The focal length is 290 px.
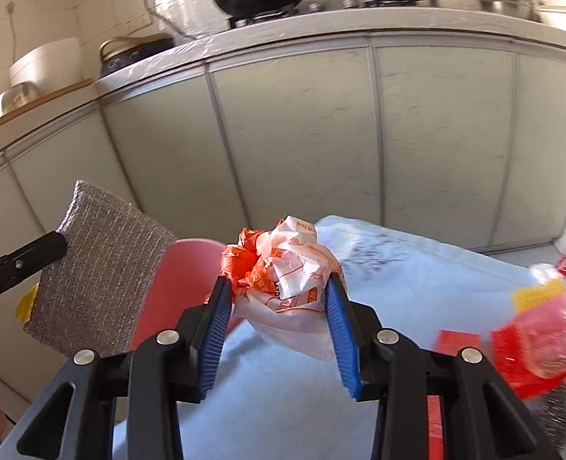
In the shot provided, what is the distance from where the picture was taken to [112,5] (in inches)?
36.68

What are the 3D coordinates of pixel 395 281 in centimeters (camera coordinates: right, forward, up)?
(12.5, 30.5, -5.9)

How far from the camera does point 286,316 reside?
0.120 metres

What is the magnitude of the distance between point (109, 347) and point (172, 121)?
68.2 centimetres

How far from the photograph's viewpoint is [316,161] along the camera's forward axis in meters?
0.730

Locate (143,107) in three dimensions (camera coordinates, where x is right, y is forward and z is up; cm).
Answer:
(-39.1, 69.6, 33.8)

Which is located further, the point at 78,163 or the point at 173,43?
the point at 173,43

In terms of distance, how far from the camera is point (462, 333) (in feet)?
0.698

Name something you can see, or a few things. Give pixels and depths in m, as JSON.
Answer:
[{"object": "cloth", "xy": [97, 274], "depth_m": 0.175}, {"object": "cabinet run", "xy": [300, 142], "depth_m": 0.705}, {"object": "bin", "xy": [182, 274], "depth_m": 0.459}, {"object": "light blue tablecloth", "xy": [394, 288], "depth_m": 0.300}, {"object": "crumpled orange-and-white plastic bag", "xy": [286, 269], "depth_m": 0.120}]

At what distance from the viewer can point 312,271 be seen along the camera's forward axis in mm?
117

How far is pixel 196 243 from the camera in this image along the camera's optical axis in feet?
1.413

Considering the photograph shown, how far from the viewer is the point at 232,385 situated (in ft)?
0.808

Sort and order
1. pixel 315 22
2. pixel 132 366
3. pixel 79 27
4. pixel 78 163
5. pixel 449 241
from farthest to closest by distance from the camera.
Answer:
pixel 79 27 → pixel 449 241 → pixel 78 163 → pixel 315 22 → pixel 132 366

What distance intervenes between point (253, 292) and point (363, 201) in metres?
0.708

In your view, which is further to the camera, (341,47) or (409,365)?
(341,47)

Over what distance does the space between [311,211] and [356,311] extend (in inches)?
29.01

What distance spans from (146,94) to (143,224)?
65.3cm

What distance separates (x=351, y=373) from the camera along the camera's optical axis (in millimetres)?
75
